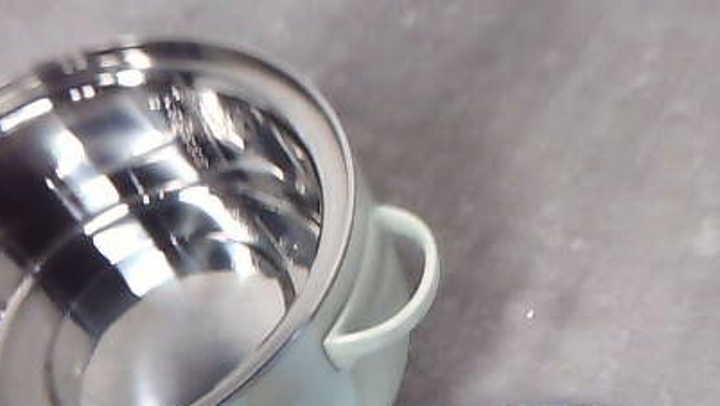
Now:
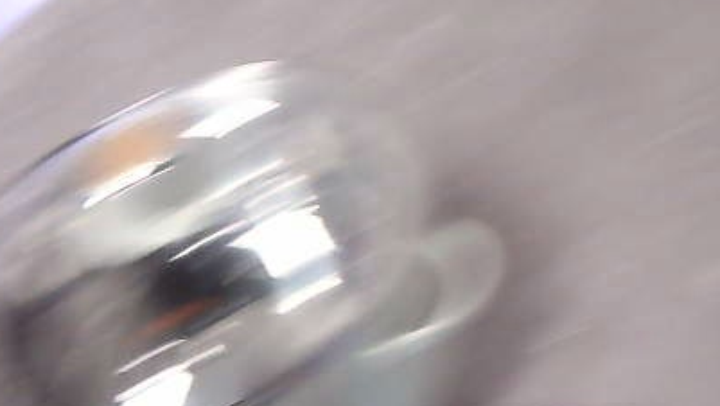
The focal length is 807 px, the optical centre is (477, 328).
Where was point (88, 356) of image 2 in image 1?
[10, 341]
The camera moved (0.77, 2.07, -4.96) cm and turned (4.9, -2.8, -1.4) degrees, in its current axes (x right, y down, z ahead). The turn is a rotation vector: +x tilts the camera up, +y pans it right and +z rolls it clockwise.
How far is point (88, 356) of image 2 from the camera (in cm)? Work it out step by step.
Match in image 1: (10, 341)
Lens distortion: small
Corrected for the turn = (10, 341) rotated by (-4.9, 2.8, 1.4) degrees = (58, 398)
Parallax in y = 398 - 356 = 42 px
Pixels from centre = 398 - 328 = 70 px
Depth = (focal length × move down - pixels from centre × move ahead) / parallax = (807 × 2.07 - 70 × (-4.96)) / 42 = (1670.49 - (-347.2)) / 42 = 2017.69 / 42 = 48.0 cm
